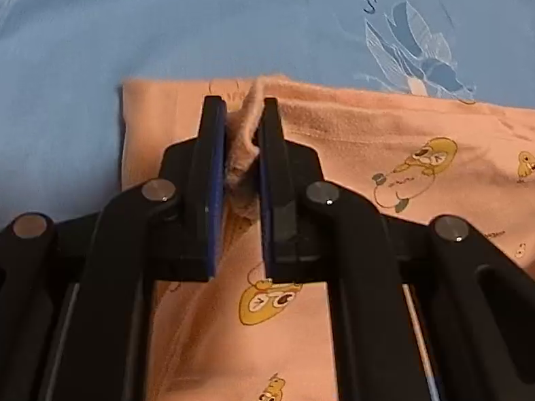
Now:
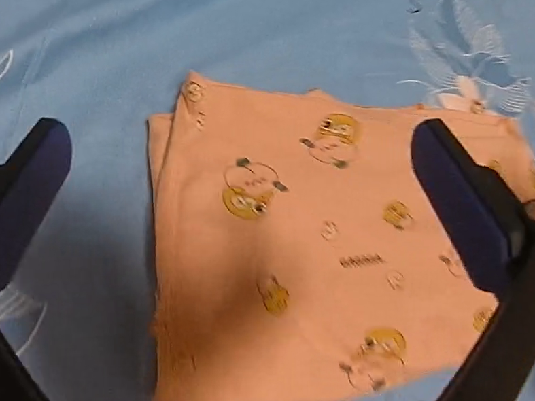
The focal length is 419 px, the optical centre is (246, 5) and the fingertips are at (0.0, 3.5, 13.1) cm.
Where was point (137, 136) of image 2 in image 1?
[103, 104]
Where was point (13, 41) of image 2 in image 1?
out of view
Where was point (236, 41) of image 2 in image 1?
[200, 19]
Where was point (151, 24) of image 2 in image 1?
out of view
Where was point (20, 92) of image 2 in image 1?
out of view
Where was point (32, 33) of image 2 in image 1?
out of view
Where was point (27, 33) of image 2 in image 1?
out of view
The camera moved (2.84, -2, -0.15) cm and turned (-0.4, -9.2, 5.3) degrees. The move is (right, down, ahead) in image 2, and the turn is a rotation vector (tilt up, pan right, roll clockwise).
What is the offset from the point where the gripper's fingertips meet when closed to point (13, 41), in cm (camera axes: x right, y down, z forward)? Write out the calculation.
Same point in image 1: out of view, so can't triangulate
Depth: about 27.3 cm
Right of the camera: about -17.1 cm
Down from the camera: about 2.6 cm
Offset = (right, down, depth) - fingertips = (-17.1, 2.6, 27.3) - (0.0, 3.5, 13.1) = (-17.1, -0.9, 14.2) cm
If I closed now, would that point be between the fingertips? no
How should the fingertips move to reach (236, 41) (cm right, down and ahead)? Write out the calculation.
Same point in image 1: (200, 19)
Lens distortion: small
Without the rotation = (200, 19) rotated by (0.4, 9.2, -5.3) degrees = (269, 17)
Shift in x = 269 - 236 = 33 px
Pixels from centre = 269 - 246 = 23 px
Depth = (focal length * move right - pixels from centre * move ahead) / shift = (419 * 2.84 - 23 * (-0.15)) / 33 = (1189.96 - (-3.45)) / 33 = 1193.41 / 33 = 36.2 cm
Right of the camera = (x - centre x) * depth / focal length = (236 - 246) * 36.2 / 419 = -0.9 cm
Down from the camera = (y - centre y) * depth / focal length = (41 - 5) * 36.2 / 419 = 3.1 cm
Offset = (right, down, depth) - fingertips = (-0.9, 3.1, 36.2) - (0.0, 3.5, 13.1) = (-0.9, -0.4, 23.1) cm
If I closed now, would that point be between the fingertips? no
